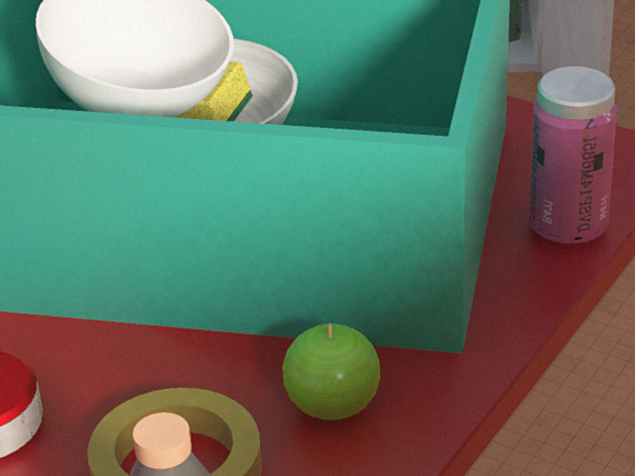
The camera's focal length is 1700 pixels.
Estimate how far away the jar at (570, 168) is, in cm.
128.0
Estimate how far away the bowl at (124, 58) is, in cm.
122.7
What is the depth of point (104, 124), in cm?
113.3
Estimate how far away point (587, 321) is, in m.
2.26
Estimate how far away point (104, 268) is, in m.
1.21
